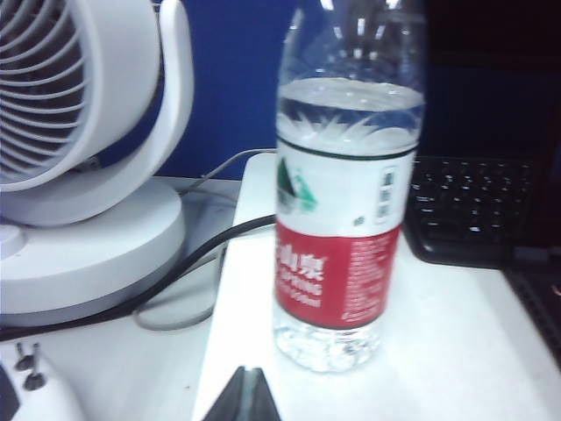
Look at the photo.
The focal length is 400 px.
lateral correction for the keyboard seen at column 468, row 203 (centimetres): right: 16.5
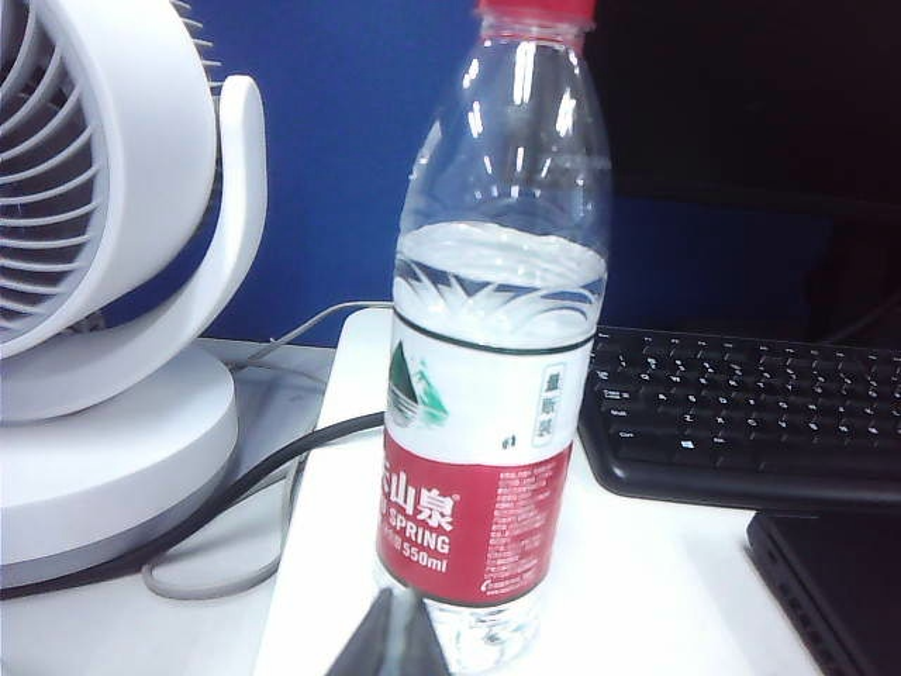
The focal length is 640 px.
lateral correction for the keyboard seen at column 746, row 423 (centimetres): right: 16.7
